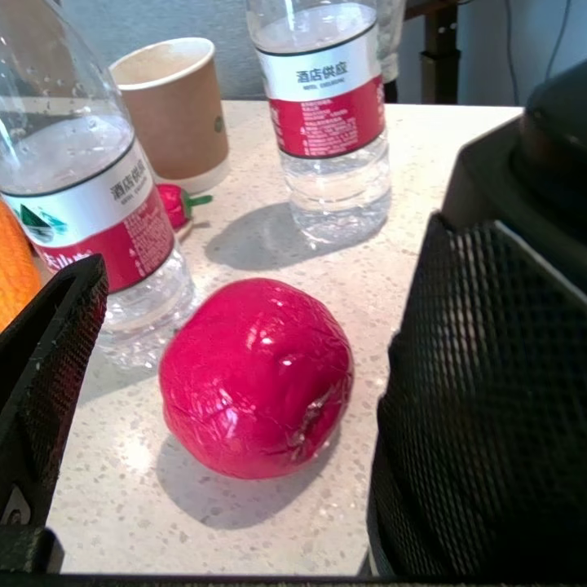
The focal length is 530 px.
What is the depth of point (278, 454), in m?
0.20
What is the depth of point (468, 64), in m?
1.38
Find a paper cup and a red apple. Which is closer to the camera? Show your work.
Paper cup: pixel (174, 105), depth ≈ 35.9 cm
Red apple: pixel (254, 380), depth ≈ 18.9 cm
Compare the depths: 18.9 < 35.9
Answer: red apple
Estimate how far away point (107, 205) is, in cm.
21.9
